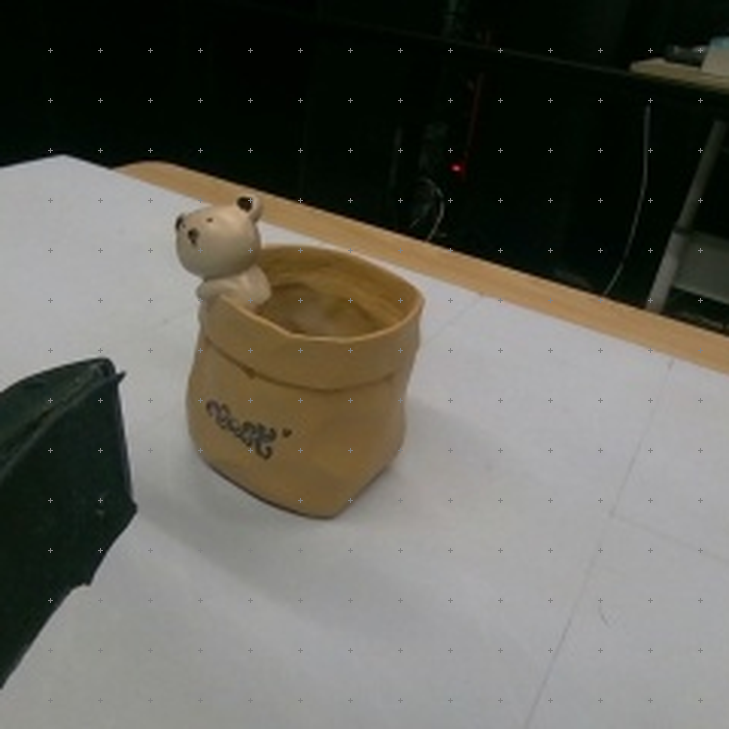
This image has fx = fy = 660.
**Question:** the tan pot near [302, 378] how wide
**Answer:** Around 7.6 cm across.

